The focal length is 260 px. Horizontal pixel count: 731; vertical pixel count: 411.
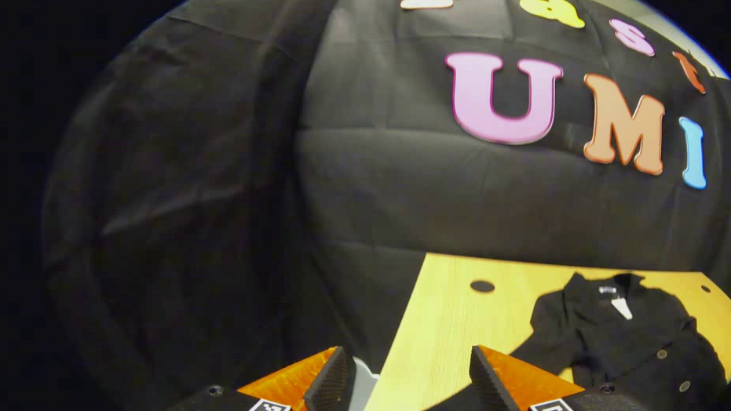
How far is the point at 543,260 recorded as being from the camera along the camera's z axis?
528 mm

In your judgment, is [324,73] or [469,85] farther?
[324,73]

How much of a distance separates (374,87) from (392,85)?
0.052 metres

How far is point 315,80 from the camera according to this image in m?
0.661

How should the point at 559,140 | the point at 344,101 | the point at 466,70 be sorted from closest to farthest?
1. the point at 559,140
2. the point at 466,70
3. the point at 344,101

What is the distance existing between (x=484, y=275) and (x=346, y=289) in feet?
1.387

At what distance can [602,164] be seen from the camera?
430 mm

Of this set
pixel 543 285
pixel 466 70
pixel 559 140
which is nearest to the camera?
pixel 543 285

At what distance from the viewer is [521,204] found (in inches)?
21.03

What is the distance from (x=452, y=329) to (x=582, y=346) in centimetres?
21.6

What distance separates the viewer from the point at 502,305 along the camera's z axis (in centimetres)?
36.5

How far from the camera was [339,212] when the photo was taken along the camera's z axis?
0.685 m

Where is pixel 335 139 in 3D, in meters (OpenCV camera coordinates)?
(-0.086, -0.207, 0.662)

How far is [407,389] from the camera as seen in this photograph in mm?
218

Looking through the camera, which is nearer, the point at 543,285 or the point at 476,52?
the point at 543,285

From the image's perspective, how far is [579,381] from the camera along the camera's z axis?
0.473ft

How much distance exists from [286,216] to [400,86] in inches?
19.63

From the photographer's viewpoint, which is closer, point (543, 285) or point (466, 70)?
point (543, 285)

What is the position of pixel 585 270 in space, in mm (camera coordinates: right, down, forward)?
(590, 182, 456)

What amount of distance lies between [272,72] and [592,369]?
86.0 cm

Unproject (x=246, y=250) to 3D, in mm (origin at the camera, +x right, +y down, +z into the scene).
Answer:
(-249, 96, 468)

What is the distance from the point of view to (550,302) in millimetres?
336

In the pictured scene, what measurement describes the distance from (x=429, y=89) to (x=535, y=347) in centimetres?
68.3
